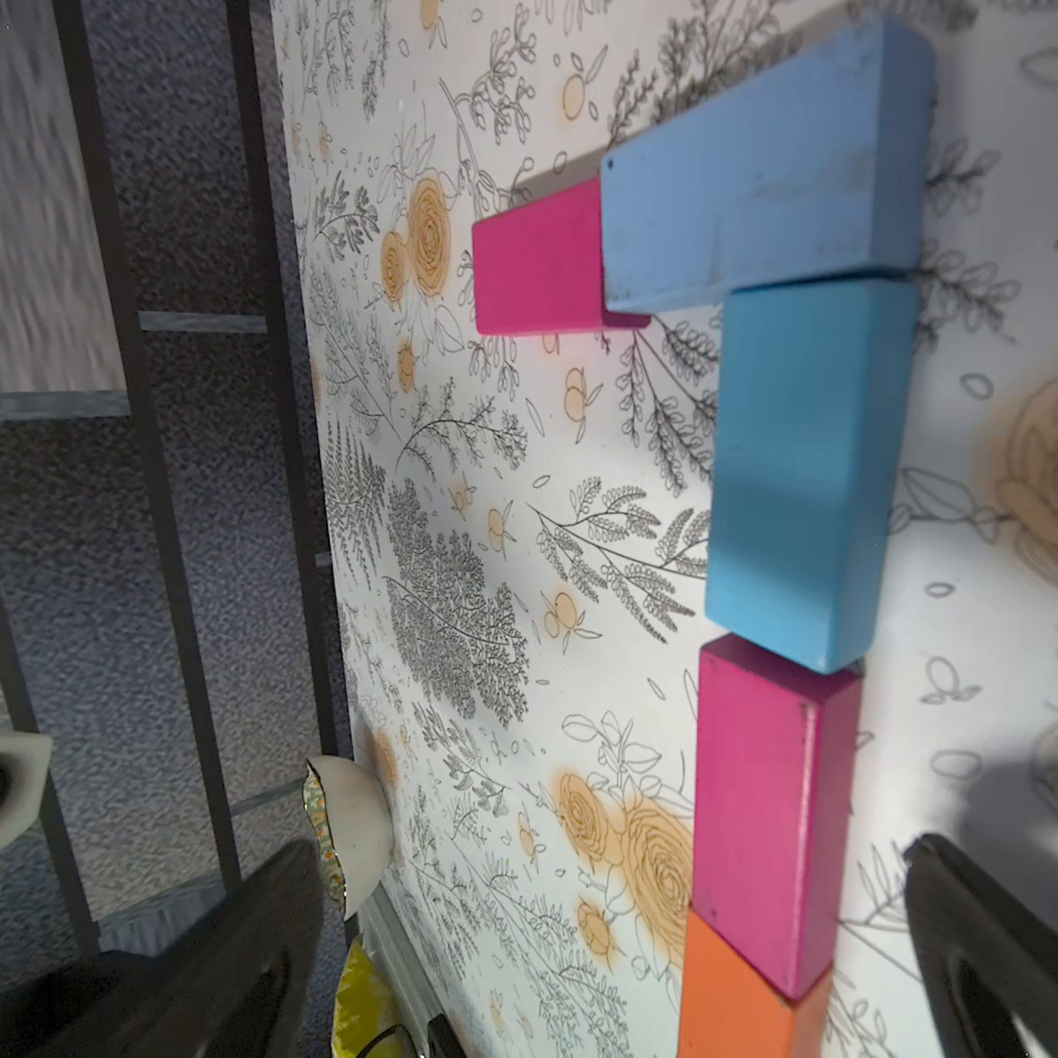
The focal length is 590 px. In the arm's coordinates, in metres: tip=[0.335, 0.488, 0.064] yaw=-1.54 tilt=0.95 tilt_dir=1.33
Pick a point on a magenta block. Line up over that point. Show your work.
Magenta block: at (771, 808)
Going straight down, the gripper lands at: (758, 784)
Error right in the picture ≈ 0.004 m
Error up in the picture ≈ -0.003 m
Picture right, in the arm's axes = (cos(yaw), sin(yaw)) = (cos(-1.54), sin(-1.54)) = (0.031, -1.000)
Picture up, in the arm's axes = (-sin(yaw), cos(yaw)) = (1.000, 0.031)
Move = error right × picture right + error up × picture up = 0.004 × (0.031, -1.000) + (-0.003) × (1.000, 0.031) = (-0.003, -0.004) m
Goal = tip + move = (0.335, 0.488) + (-0.003, -0.004) = (0.332, 0.484) m
Length of the move = √((-0.003)² + (-0.004)²) = 0.005 m
Lined up already (within 0.02 m)? 0.005 < 0.02, so yes
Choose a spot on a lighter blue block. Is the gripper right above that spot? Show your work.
Lighter blue block: at (803, 476)
Going straight down, the gripper lands at: (758, 784)
Error right in the picture ≈ 0.006 m
Error up in the picture ≈ 0.057 m
Picture right, in the arm's axes = (cos(yaw), sin(yaw)) = (cos(-1.54), sin(-1.54)) = (0.031, -1.000)
Picture up, in the arm's axes = (-sin(yaw), cos(yaw)) = (1.000, 0.031)
Move = error right × picture right + error up × picture up = 0.006 × (0.031, -1.000) + 0.057 × (1.000, 0.031) = (0.057, -0.004) m
Goal = tip + move = (0.335, 0.488) + (0.057, -0.004) = (0.392, 0.484) m
Length of the move = √(0.057² + (-0.004)²) = 0.057 m
Lined up (within 0.02 m)? 0.057 ≥ 0.02, so no
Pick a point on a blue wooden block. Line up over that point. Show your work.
Blue wooden block: at (762, 212)
Going straight down, the gripper lands at: (758, 784)
Error right in the picture ≈ -0.005 m
Error up in the picture ≈ 0.096 m
Picture right, in the arm's axes = (cos(yaw), sin(yaw)) = (cos(-1.54), sin(-1.54)) = (0.031, -1.000)
Picture up, in the arm's axes = (-sin(yaw), cos(yaw)) = (1.000, 0.031)
Move = error right × picture right + error up × picture up = -0.005 × (0.031, -1.000) + 0.096 × (1.000, 0.031) = (0.096, 0.008) m
Goal = tip + move = (0.335, 0.488) + (0.096, 0.008) = (0.431, 0.496) m
Length of the move = √(0.096² + 0.008²) = 0.096 m
Lined up already (within 0.02 m)? 0.096 ≥ 0.02, so no
